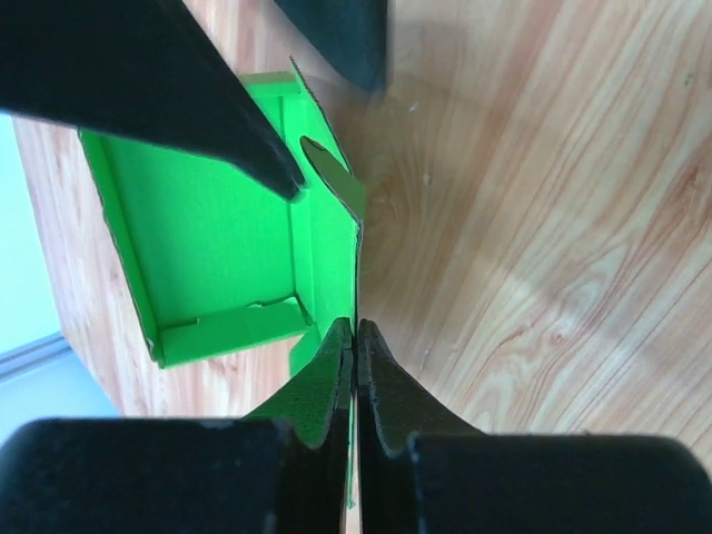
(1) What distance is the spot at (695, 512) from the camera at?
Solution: approx. 29 millimetres
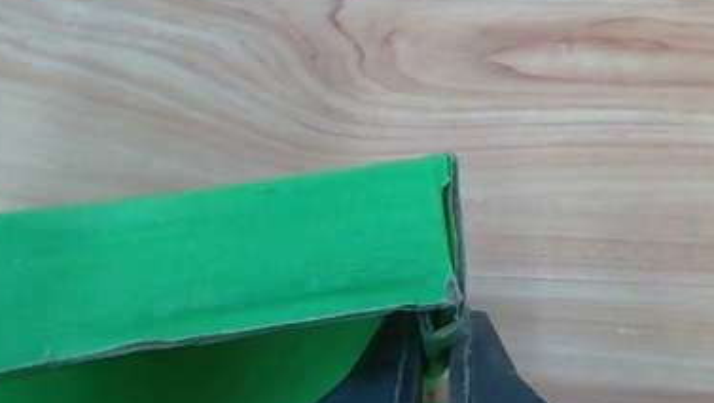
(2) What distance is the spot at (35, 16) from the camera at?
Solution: approx. 224 millimetres
